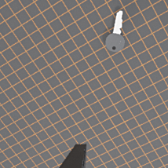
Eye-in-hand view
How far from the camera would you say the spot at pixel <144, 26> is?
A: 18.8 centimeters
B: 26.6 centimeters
B
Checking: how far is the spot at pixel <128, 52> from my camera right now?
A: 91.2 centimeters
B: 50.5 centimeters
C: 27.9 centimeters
C
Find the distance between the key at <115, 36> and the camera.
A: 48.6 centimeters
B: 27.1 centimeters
B
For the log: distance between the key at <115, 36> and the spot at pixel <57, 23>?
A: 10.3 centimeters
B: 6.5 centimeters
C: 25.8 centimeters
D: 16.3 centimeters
B
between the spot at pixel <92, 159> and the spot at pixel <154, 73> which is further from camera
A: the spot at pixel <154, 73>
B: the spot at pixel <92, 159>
B
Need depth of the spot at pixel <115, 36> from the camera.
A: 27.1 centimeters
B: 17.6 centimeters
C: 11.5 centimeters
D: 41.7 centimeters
A
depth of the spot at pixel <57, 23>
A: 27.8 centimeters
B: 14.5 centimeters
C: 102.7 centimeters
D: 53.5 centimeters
A
